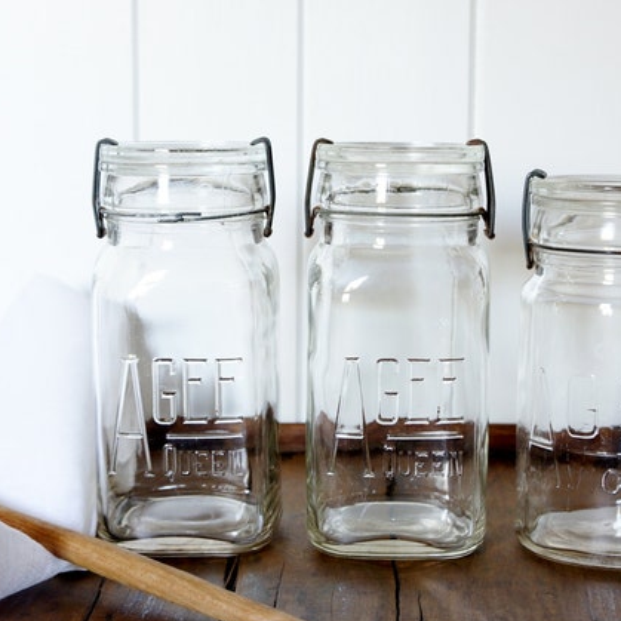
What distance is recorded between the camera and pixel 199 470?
831 mm

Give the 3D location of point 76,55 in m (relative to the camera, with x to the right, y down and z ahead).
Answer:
(-0.18, -0.20, 0.98)

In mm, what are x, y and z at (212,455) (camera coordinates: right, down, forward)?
(-64, 95, 830)

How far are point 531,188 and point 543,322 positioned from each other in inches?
3.6

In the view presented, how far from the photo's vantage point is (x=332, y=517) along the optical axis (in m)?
0.80

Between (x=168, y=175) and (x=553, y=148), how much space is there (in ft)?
1.13

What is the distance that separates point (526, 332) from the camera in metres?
0.83

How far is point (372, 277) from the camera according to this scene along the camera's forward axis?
2.71 feet

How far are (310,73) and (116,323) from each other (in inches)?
11.1

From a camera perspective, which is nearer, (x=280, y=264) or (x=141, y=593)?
(x=141, y=593)

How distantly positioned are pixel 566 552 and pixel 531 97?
1.24 feet

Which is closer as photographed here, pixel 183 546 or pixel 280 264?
pixel 183 546

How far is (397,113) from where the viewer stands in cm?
98

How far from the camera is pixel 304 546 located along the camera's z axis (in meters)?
0.80

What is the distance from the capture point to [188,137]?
0.98 m

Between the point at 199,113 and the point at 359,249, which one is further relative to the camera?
the point at 199,113

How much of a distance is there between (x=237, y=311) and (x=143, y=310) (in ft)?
0.20

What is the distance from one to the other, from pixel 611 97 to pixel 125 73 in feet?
1.24

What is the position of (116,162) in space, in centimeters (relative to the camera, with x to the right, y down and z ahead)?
(-12, -9, 78)

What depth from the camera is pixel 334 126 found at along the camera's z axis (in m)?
0.98

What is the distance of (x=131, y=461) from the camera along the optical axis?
2.69 ft
